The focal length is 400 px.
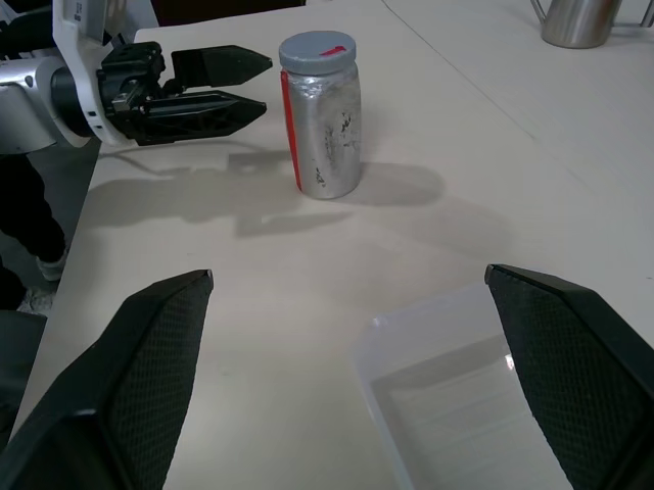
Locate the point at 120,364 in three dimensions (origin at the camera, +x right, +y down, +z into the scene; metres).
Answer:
(-0.031, 0.018, 0.060)

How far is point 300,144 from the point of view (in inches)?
11.94

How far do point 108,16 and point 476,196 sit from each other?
300 millimetres

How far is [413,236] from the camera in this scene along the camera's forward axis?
0.301m

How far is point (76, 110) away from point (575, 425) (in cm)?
32.0

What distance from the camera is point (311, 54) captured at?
0.262 meters

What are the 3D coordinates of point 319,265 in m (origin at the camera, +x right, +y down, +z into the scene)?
(-0.004, 0.014, 0.289)

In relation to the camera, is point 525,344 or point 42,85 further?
point 42,85

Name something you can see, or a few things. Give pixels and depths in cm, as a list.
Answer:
- jar (322, 123): 28.6 cm

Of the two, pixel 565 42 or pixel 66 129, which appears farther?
pixel 565 42

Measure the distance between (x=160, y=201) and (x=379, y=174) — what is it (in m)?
0.195

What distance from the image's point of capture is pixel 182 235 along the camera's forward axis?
0.326 meters

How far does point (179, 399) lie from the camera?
79mm

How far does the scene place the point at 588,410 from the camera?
0.067 metres

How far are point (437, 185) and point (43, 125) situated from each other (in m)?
0.298

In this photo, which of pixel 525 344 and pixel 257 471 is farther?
pixel 257 471

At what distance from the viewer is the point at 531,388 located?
0.084 m

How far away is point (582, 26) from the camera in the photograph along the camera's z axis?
482mm
